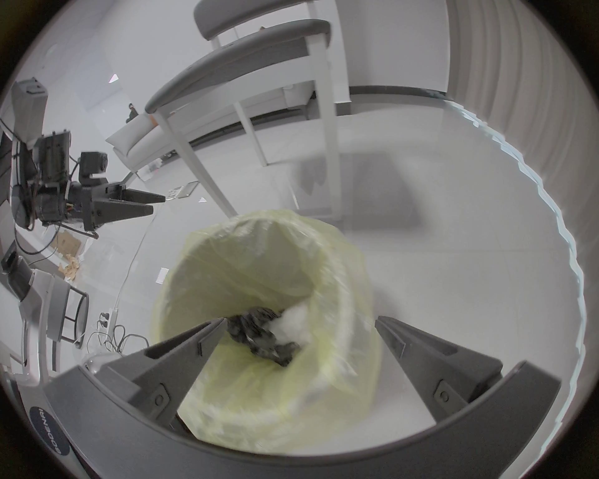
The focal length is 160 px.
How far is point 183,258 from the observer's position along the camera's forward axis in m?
0.192

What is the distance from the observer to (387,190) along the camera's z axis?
1.572ft

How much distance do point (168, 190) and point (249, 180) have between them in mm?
786

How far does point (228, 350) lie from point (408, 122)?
127.8 cm

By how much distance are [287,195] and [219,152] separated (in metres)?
0.885

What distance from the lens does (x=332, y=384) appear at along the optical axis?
90 mm

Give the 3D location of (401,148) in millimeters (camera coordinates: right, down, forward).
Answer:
(459, -412, 593)

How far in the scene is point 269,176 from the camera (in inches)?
26.60

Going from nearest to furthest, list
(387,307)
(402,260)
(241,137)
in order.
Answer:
(387,307), (402,260), (241,137)

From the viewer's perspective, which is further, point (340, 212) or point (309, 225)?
point (340, 212)

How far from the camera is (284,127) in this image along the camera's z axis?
1.003m

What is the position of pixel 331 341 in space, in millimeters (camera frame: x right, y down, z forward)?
(25, 80, 113)

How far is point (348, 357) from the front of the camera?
0.321 ft

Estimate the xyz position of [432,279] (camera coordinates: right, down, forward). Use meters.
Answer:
(0.314, 0.092, 0.307)

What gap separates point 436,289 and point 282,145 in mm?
928

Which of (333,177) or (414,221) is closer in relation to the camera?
(333,177)

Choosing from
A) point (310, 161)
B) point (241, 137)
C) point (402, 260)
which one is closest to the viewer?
point (402, 260)

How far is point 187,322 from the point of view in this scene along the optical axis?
0.180 meters

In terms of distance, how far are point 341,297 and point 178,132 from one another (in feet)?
1.450

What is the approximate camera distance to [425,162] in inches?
20.23

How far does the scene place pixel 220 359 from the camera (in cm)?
16.1

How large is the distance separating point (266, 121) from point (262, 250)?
1.458 meters
